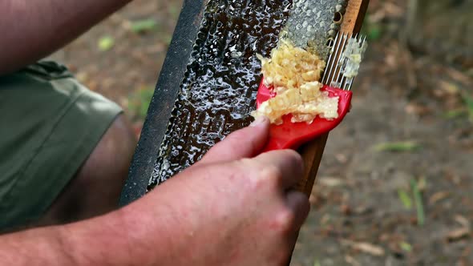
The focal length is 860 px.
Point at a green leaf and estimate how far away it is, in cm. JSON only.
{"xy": [398, 147], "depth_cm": 124.5}
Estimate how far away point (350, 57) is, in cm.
63.7
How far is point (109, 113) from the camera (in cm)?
81.9
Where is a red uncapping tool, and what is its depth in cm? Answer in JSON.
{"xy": [337, 87], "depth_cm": 64.1}
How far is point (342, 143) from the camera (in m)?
1.284
